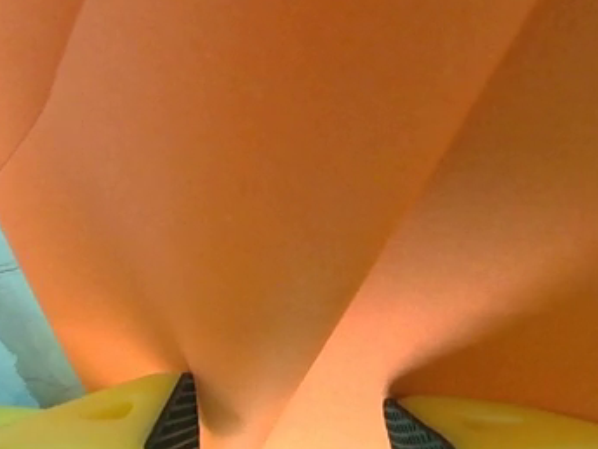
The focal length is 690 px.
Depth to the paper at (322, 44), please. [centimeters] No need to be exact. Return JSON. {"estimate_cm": 6}
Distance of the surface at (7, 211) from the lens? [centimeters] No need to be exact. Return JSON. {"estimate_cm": 9}
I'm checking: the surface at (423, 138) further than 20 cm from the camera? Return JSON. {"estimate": false}
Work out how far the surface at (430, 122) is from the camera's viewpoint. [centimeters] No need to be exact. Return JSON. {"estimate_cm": 6}
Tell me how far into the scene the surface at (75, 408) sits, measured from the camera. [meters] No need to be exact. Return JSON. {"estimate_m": 0.08}
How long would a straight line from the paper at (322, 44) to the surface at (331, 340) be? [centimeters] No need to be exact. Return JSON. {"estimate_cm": 4}
